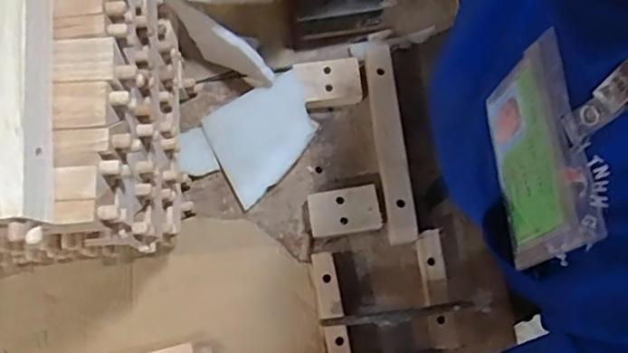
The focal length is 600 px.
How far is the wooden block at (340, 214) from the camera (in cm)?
68.5
